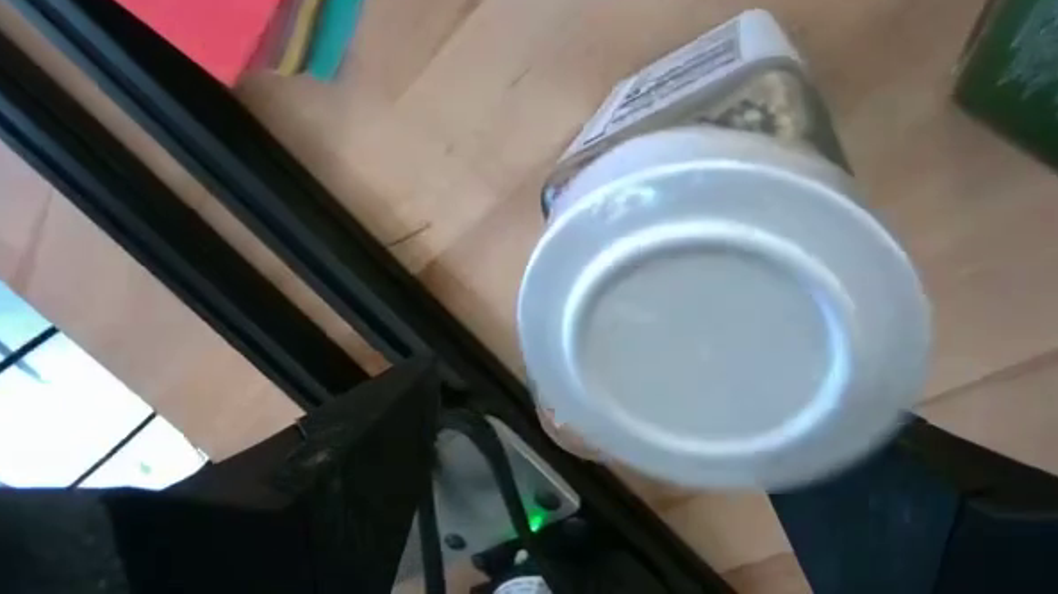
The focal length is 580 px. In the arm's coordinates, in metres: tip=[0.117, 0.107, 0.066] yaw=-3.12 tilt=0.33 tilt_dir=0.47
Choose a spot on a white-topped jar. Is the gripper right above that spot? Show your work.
White-topped jar: at (727, 314)
Spot straight below the gripper: (638, 226)
Gap right in the image ≈ 0.021 m
Gap up in the image ≈ 0.038 m (as if seen from straight overhead; perspective puts the point's pixel below the landing spot)
Image right, in the arm's axes = (cos(yaw), sin(yaw)) = (cos(-3.12), sin(-3.12)) = (-1.000, -0.022)
Image up, in the arm's axes = (-sin(yaw), cos(yaw)) = (0.022, -1.000)
Move = gap right × image right + gap up × image up = 0.021 × (-1.000, -0.022) + 0.038 × (0.022, -1.000) = (-0.020, -0.038) m
Goal = tip + move = (0.117, 0.107) + (-0.020, -0.038) = (0.097, 0.069) m
Distance to move = √((-0.020)² + (-0.038)²) = 0.043 m
Lined up (within 0.02 m)? 0.043 ≥ 0.02, so no
